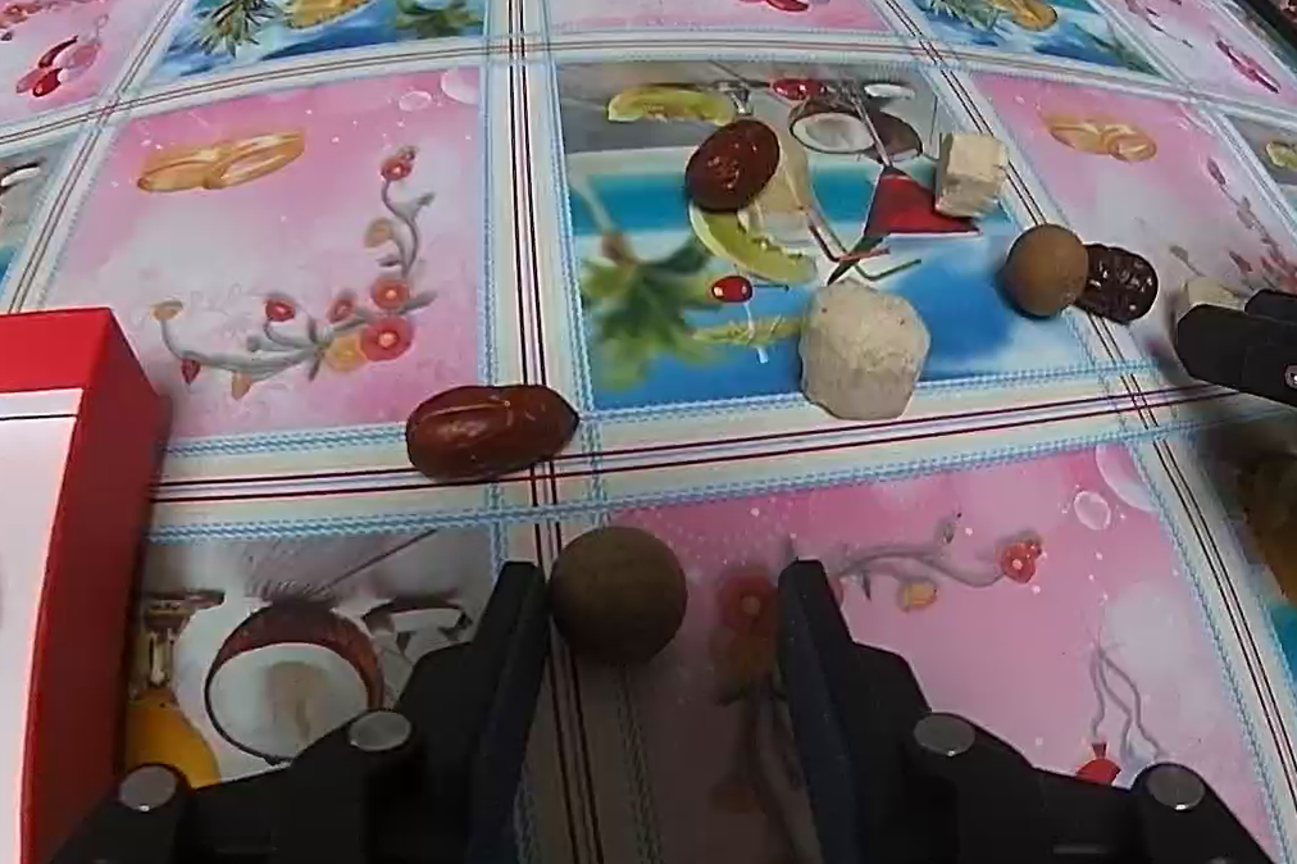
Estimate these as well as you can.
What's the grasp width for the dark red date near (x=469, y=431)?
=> Looks like 17 mm.
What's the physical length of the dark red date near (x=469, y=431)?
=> close to 31 mm
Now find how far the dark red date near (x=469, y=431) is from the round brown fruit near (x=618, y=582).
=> About 40 mm, straight-line.
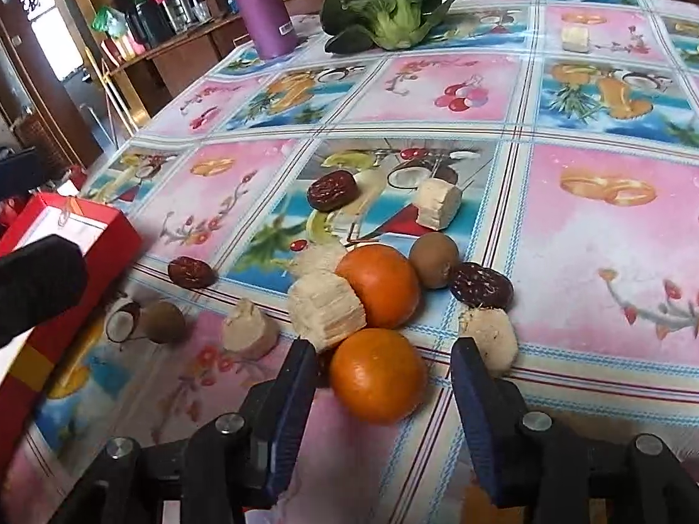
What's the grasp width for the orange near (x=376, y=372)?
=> Looks like 30 mm.
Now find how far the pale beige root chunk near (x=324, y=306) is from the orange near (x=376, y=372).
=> About 29 mm, straight-line.
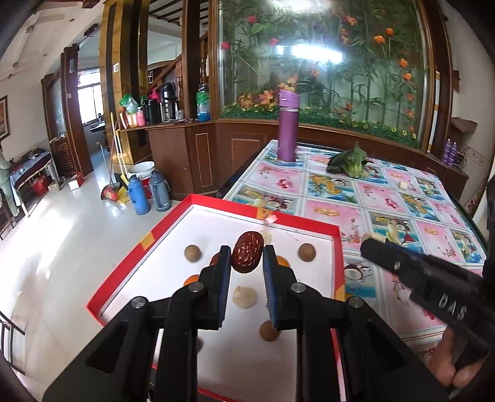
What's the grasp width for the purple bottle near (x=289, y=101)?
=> Looks like 59 mm.
